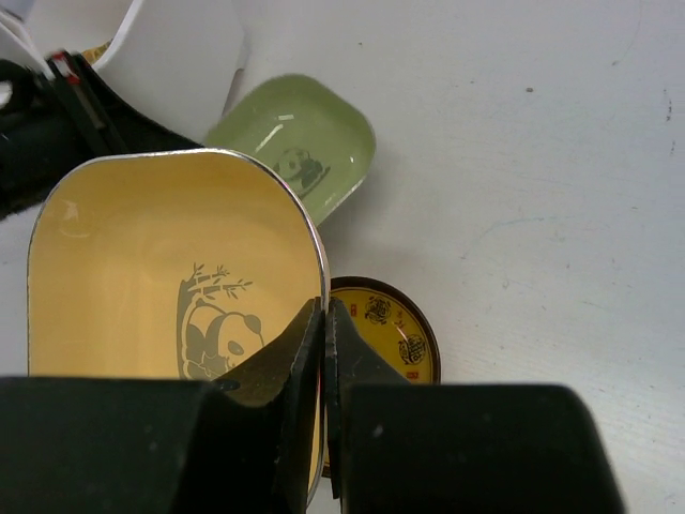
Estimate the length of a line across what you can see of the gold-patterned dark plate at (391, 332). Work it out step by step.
Actual size ~ 10.9 cm
Edges: (344, 277), (440, 372)
Size in the image = sqrt((440 - 344)**2 + (372 - 277)**2) = 135 px
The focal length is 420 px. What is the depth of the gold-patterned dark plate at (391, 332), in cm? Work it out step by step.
Depth = focal length * actual size / size in the image = 420 * 10.9 / 135 = 33.9 cm
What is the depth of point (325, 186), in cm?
37.1
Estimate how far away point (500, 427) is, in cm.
3.2
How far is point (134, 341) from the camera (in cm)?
20.1
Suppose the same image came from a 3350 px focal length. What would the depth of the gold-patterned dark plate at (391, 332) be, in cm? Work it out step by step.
Depth = focal length * actual size / size in the image = 3350 * 10.9 / 135 = 270.5 cm
